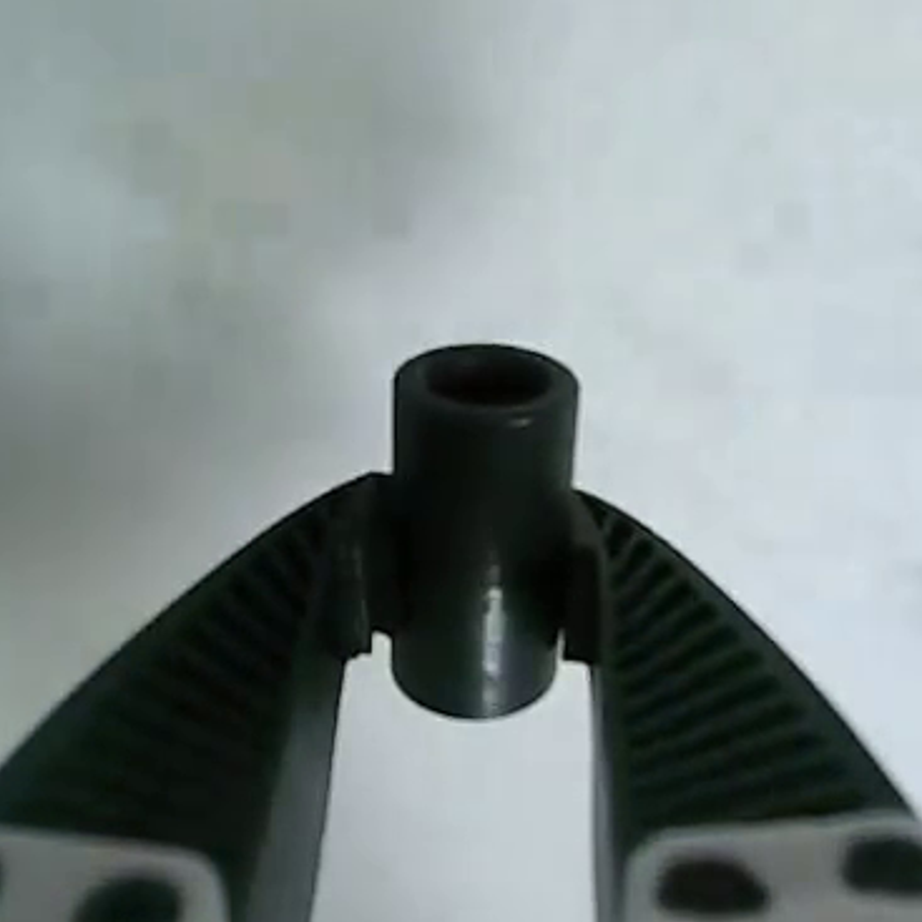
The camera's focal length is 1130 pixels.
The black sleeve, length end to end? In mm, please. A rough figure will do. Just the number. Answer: 41
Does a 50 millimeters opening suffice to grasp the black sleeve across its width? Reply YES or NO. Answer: YES
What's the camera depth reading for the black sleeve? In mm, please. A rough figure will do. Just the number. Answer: 112
